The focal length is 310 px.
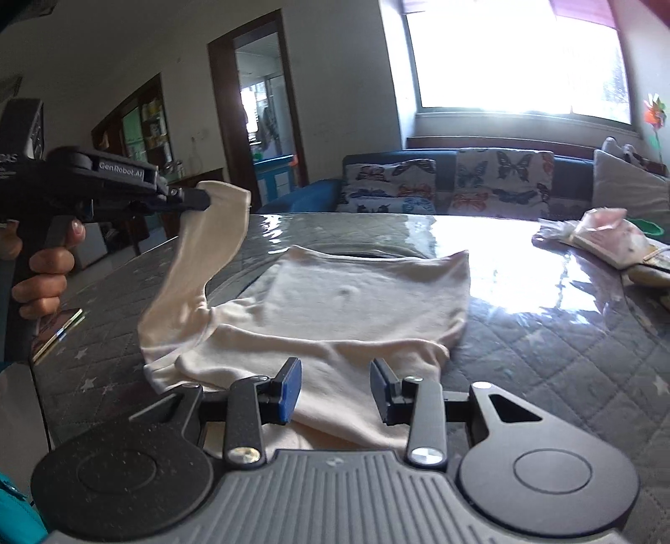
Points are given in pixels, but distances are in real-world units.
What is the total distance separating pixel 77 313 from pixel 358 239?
54.8cm

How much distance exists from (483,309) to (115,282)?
694 mm

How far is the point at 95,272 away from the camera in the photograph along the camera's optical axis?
324.8 cm

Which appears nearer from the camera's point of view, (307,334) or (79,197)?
(79,197)

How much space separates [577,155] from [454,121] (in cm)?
104.6

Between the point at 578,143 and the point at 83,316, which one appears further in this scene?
the point at 578,143

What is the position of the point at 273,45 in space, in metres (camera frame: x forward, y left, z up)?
(3.140, 0.807, 3.232)

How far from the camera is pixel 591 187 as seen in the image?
1306 millimetres

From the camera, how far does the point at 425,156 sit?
1.779 m

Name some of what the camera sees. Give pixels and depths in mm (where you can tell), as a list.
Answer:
- butterfly-print sofa (461, 180): 1667 mm
- cream shirt (356, 301): 355 mm
- grey star-quilted mattress (545, 356): 221 mm
- phone (59, 331)

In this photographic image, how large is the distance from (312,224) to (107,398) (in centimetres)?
53.0

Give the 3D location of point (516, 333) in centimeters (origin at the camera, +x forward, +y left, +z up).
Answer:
(25.5, -17.1, -4.1)

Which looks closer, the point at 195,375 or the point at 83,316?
the point at 195,375

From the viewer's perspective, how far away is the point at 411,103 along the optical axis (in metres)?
2.146

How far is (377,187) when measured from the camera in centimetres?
185.7

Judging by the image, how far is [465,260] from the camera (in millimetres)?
366

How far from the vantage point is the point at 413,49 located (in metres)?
2.091

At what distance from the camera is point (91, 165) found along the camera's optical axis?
0.459ft
